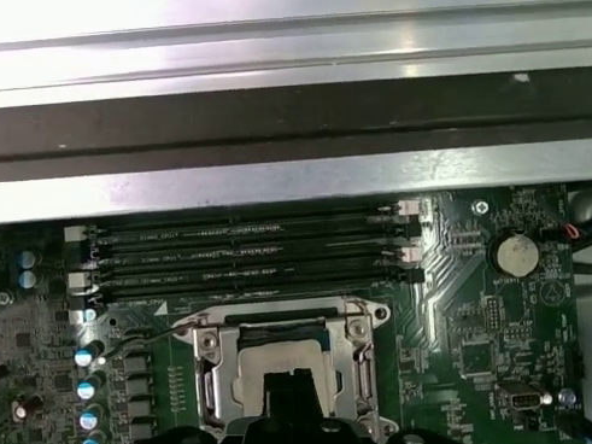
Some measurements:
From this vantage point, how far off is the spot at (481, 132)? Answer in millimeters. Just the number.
79
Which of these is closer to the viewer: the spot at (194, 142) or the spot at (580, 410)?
spot at (194, 142)
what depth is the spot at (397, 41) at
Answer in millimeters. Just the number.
257
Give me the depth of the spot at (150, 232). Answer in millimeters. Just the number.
219
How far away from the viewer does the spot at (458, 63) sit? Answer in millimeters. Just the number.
262
